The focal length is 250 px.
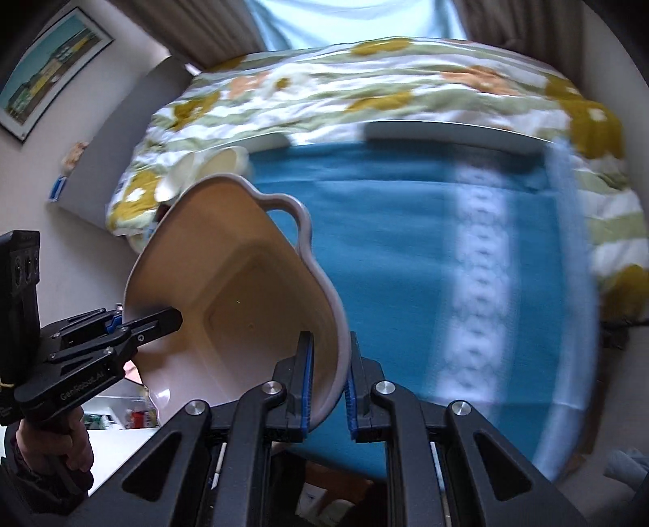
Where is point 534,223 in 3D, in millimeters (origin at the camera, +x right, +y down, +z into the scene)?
(227, -58, 194)

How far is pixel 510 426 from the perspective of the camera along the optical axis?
0.149 metres

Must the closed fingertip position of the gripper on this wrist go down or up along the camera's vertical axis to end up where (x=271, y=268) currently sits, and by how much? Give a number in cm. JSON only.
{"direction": "up", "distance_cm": 4.2}

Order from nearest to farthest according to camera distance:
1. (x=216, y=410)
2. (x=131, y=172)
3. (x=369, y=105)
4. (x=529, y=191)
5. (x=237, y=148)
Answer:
(x=216, y=410), (x=529, y=191), (x=237, y=148), (x=369, y=105), (x=131, y=172)

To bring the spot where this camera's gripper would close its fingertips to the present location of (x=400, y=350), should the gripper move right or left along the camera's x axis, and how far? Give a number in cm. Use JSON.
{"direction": "right", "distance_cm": 6.7}

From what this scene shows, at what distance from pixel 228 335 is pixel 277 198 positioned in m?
0.111

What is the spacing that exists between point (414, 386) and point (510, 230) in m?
0.185

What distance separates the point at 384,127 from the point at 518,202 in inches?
7.40

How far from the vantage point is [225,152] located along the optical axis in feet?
1.051

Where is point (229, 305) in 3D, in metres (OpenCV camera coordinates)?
(-0.069, 0.020, 0.171)

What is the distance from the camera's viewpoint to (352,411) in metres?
0.070

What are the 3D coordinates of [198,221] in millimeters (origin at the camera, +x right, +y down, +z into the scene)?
(-82, -36, 144)

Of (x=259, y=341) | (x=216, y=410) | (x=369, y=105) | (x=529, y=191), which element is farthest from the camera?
(x=369, y=105)

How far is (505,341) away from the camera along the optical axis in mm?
178

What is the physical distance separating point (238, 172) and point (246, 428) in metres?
0.296

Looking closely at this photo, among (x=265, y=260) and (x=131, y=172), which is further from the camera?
(x=131, y=172)

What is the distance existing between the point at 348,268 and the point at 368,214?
0.066 metres

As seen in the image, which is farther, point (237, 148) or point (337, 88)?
point (337, 88)

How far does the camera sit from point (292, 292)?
0.154 metres

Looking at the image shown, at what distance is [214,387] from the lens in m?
0.159

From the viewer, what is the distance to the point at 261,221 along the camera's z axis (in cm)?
14.3

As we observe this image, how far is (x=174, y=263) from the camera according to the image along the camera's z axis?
154 mm

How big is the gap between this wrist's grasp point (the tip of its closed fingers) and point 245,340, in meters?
0.065

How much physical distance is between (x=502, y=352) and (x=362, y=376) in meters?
0.178

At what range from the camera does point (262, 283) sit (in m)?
0.163

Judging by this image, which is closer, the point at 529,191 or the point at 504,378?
the point at 504,378

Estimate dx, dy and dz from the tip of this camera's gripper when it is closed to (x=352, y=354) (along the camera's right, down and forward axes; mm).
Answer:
(9, -7, -38)
